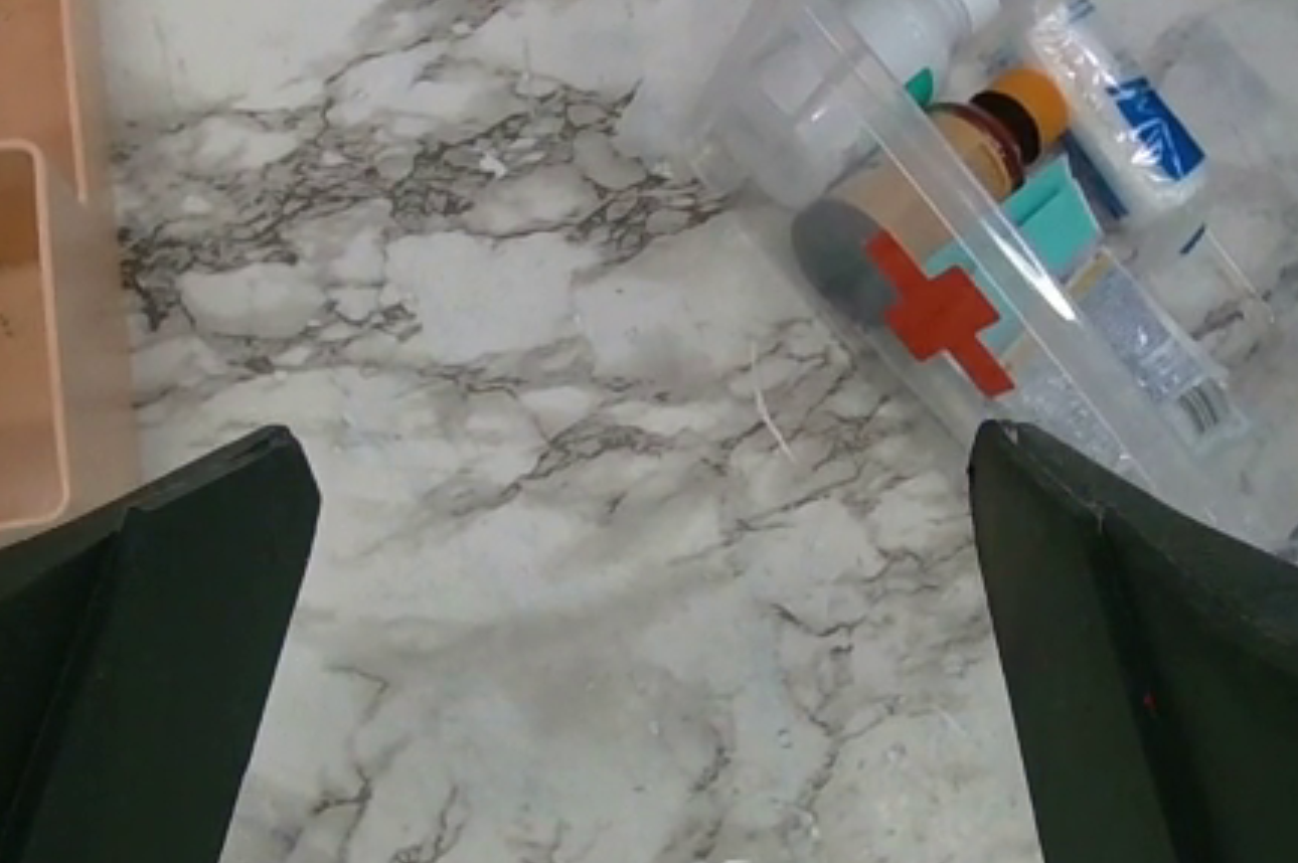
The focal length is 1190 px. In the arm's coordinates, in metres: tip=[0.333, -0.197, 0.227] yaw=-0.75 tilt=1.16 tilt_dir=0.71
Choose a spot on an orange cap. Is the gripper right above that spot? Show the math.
Orange cap: pixel (1030, 89)
Where the gripper would land: (488, 553)
Gap right in the picture ≈ 0.168 m
Gap up in the picture ≈ 0.148 m
Picture right, in the arm's axes = (cos(yaw), sin(yaw)) = (cos(-0.75), sin(-0.75)) = (0.732, -0.682)
Picture up, in the arm's axes = (-sin(yaw), cos(yaw)) = (0.682, 0.732)
Move = gap right * picture right + gap up * picture up = 0.168 * (0.732, -0.682) + 0.148 * (0.682, 0.732) = (0.224, -0.006) m
Target = tip + move = (0.333, -0.197) + (0.224, -0.006) = (0.557, -0.203) m
Distance to move = sqrt(0.224^2 + (-0.006)^2) = 0.224 m
Lined up (within 0.02 m)? 0.224 >= 0.02, so no
